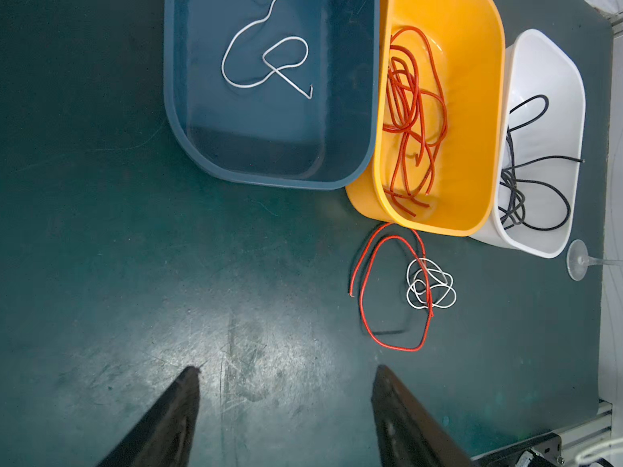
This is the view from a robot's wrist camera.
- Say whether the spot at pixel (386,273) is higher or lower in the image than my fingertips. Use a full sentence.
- In the image, the spot at pixel (386,273) appears higher than the fingertips.
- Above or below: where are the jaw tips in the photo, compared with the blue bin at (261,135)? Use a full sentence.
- The jaw tips appear below the blue bin at (261,135) in the photo.
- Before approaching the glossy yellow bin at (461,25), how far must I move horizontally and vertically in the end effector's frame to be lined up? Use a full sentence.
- The in-plane displacement from the gripper axis to the glossy yellow bin at (461,25) amounts to 20.0 cm right and 14.7 cm up.
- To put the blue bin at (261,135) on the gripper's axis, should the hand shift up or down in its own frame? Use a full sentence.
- For pointing at the blue bin at (261,135), the required vertical shift in gripper coordinates is up.
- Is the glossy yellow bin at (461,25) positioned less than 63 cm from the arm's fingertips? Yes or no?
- Yes
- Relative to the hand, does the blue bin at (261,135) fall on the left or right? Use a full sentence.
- Horizontally, the blue bin at (261,135) is offset from the gripper to the left.
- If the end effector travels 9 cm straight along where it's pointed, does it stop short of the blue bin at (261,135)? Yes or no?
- Yes
